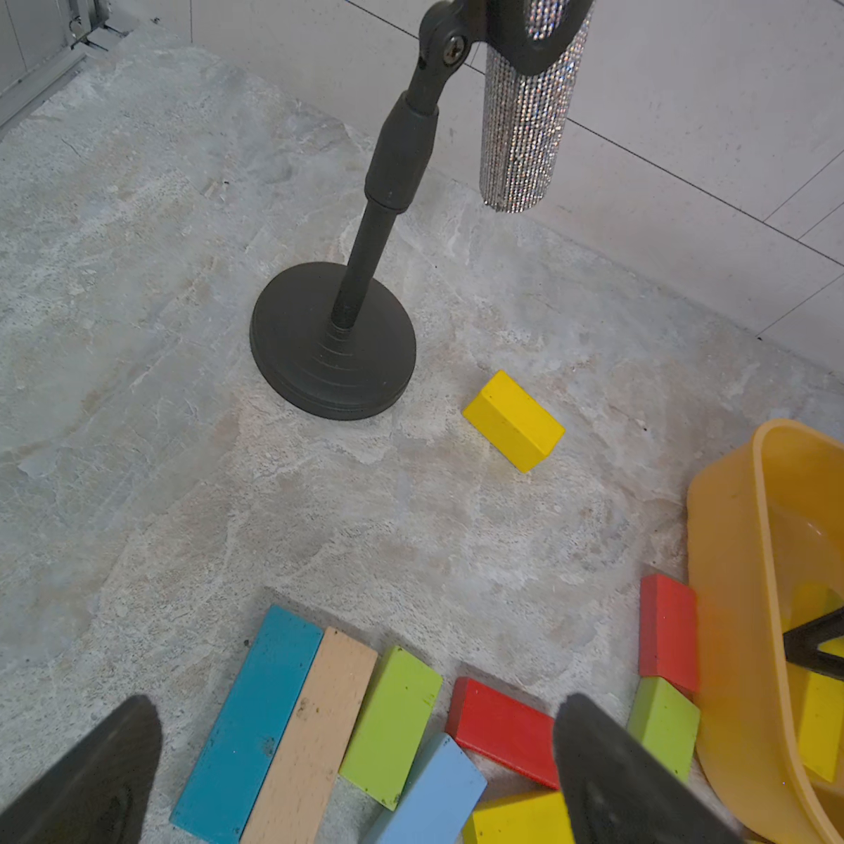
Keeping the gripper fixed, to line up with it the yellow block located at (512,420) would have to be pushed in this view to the left.
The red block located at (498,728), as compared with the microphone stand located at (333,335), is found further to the right in the image.
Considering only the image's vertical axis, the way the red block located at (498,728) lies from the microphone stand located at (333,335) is down.
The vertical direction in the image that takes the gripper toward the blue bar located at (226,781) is down.
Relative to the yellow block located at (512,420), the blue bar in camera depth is closer.
